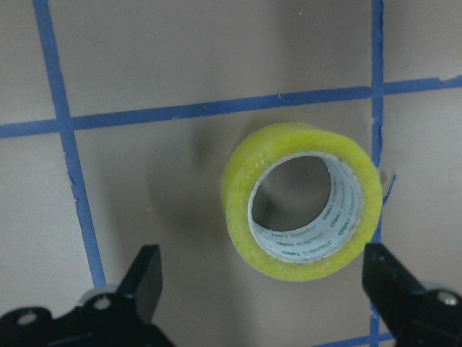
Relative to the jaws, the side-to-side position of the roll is 1.4in right.
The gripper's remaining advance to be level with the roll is 3.2in.
